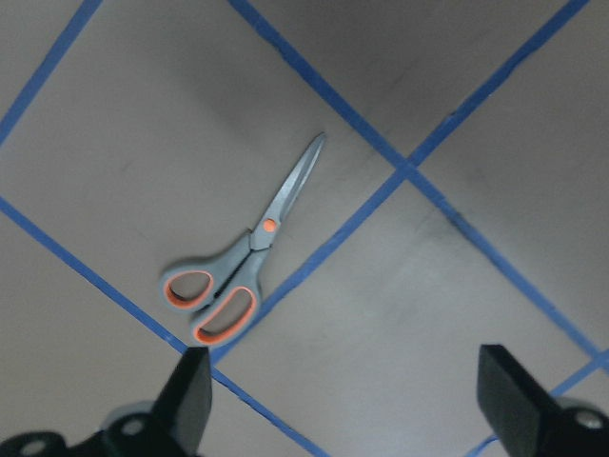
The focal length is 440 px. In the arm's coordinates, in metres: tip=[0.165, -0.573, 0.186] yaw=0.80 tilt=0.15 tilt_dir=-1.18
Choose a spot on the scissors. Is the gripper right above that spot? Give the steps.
Scissors: at (216, 289)
Spot straight below the gripper: (337, 247)
Offset right in the image ≈ -0.093 m
Offset up in the image ≈ -0.032 m
Image right, in the arm's axes = (cos(yaw), sin(yaw)) = (cos(0.80), sin(0.80)) = (0.697, 0.717)
Image up, in the arm's axes = (-sin(yaw), cos(yaw)) = (-0.717, 0.697)
Move = offset right × image right + offset up × image up = -0.093 × (0.697, 0.717) + (-0.032) × (-0.717, 0.697) = (-0.042, -0.089) m
Target = tip + move = (0.165, -0.573) + (-0.042, -0.089) = (0.123, -0.662) m
Length of the move = √((-0.042)² + (-0.089)²) = 0.098 m
Lined up (within 0.02 m)? 0.098 ≥ 0.02, so no
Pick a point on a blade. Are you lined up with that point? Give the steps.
Blade: at (265, 232)
Spot straight below the gripper: (337, 247)
Offset right in the image ≈ -0.054 m
Offset up in the image ≈ 0.014 m
Image right, in the arm's axes = (cos(yaw), sin(yaw)) = (cos(0.80), sin(0.80)) = (0.697, 0.717)
Image up, in the arm's axes = (-sin(yaw), cos(yaw)) = (-0.717, 0.697)
Move = offset right × image right + offset up × image up = -0.054 × (0.697, 0.717) + 0.014 × (-0.717, 0.697) = (-0.048, -0.029) m
Target = tip + move = (0.165, -0.573) + (-0.048, -0.029) = (0.117, -0.602) m
Length of the move = √((-0.048)² + (-0.029)²) = 0.056 m
Lined up (within 0.02 m)? 0.056 ≥ 0.02, so no
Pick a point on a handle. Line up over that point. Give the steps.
Handle: at (244, 283)
Spot straight below the gripper: (337, 247)
Offset right in the image ≈ -0.071 m
Offset up in the image ≈ -0.026 m
Image right, in the arm's axes = (cos(yaw), sin(yaw)) = (cos(0.80), sin(0.80)) = (0.697, 0.717)
Image up, in the arm's axes = (-sin(yaw), cos(yaw)) = (-0.717, 0.697)
Move = offset right × image right + offset up × image up = -0.071 × (0.697, 0.717) + (-0.026) × (-0.717, 0.697) = (-0.031, -0.069) m
Target = tip + move = (0.165, -0.573) + (-0.031, -0.069) = (0.134, -0.642) m
Length of the move = √((-0.031)² + (-0.069)²) = 0.076 m
Lined up before moving (within 0.02 m)? 0.076 ≥ 0.02, so no
